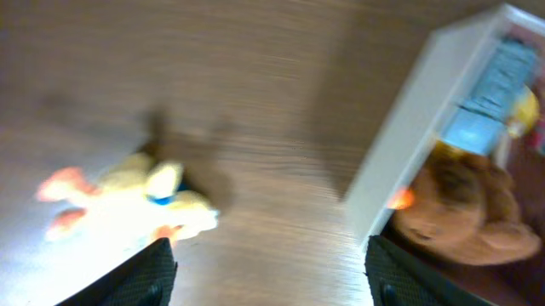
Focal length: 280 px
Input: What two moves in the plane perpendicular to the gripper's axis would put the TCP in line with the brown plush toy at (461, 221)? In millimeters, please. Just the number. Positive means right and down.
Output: (+148, +70)
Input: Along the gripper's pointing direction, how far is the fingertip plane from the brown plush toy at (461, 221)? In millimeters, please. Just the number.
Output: 99
